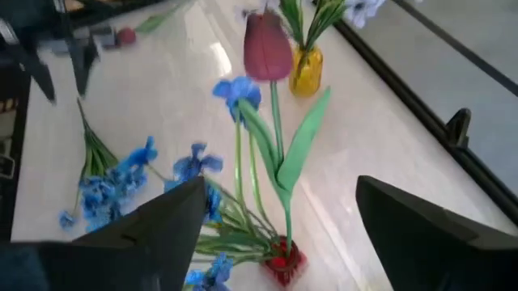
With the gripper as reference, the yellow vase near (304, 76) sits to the right.
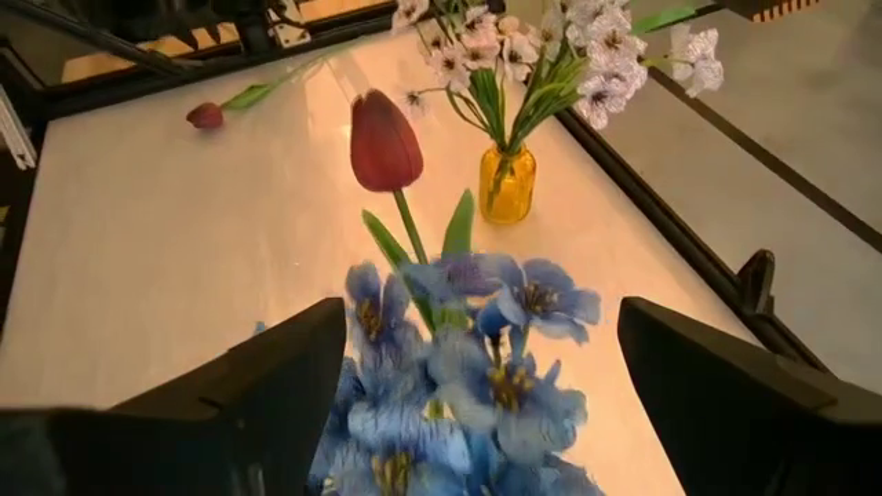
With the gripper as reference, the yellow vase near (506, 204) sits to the right.
